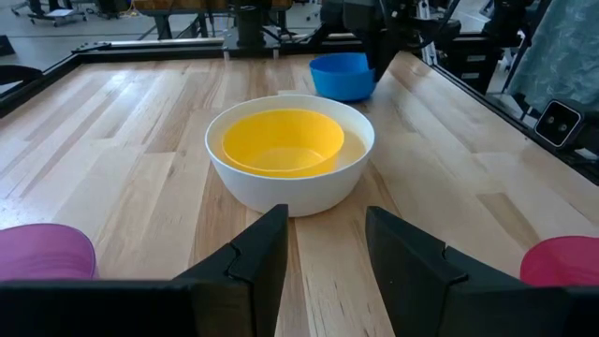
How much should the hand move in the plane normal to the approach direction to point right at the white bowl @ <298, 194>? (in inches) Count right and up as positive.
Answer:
(-0.5, -1.9)
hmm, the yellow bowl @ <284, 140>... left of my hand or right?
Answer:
left
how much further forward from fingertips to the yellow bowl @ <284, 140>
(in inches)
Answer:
10.1
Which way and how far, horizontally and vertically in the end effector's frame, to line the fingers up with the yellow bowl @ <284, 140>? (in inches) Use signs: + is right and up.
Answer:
(-1.3, -1.3)
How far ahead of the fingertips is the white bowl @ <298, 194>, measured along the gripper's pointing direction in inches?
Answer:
5.3
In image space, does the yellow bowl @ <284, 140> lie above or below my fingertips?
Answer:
above
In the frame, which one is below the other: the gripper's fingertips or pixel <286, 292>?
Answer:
pixel <286, 292>
